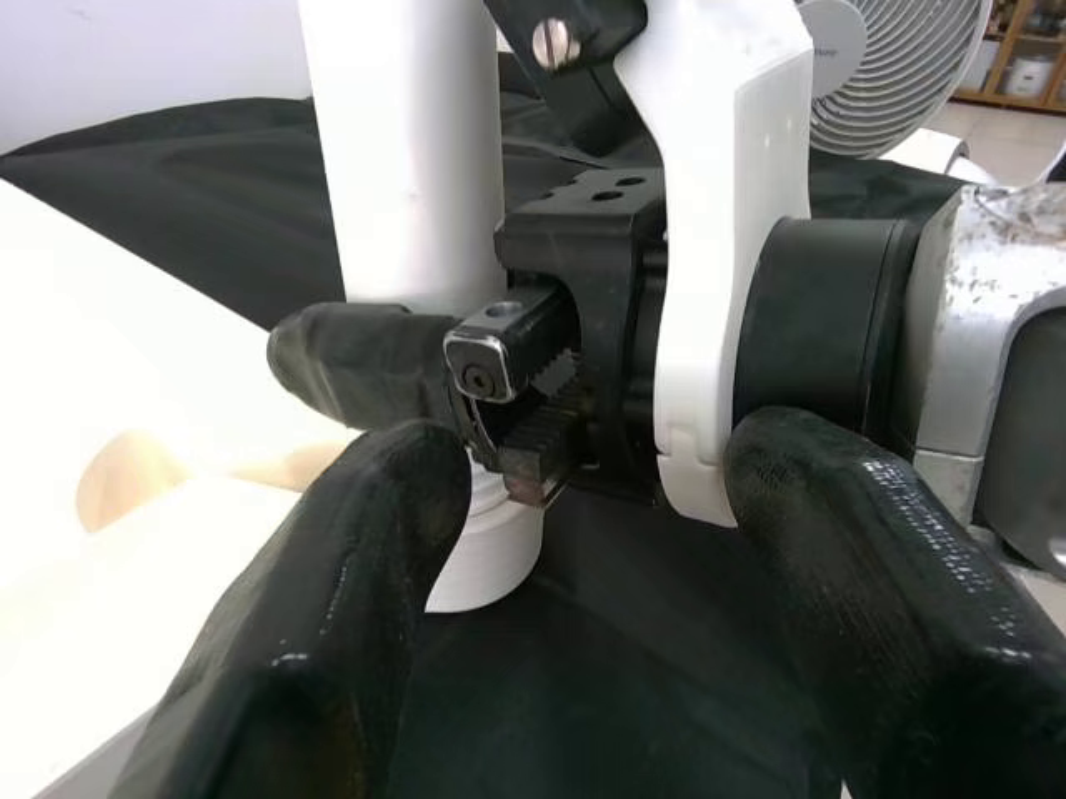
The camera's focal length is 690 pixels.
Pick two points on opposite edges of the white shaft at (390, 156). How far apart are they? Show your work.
True size ≈ 3.7 cm
Edge pixels: (325, 160), (498, 152)
Size in the image = √((498 - 325)² + (160 - 152)²) = 173 px
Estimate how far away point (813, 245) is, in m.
0.104
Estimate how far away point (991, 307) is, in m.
0.083
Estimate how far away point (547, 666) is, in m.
0.207
